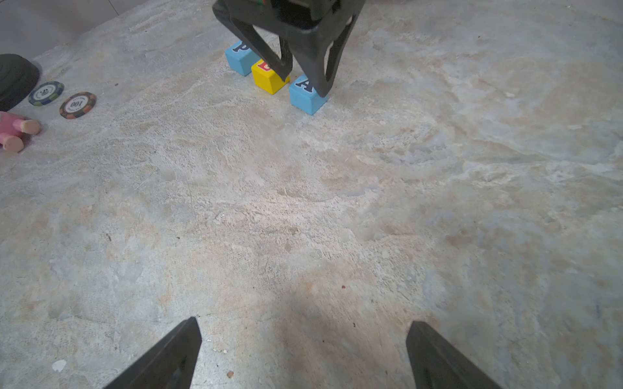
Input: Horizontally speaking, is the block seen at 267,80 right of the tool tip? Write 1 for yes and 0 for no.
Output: 0
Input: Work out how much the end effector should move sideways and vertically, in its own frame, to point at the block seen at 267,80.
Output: left 39 millimetres / up 96 millimetres
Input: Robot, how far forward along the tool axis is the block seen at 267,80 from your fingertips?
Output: ~203 millimetres
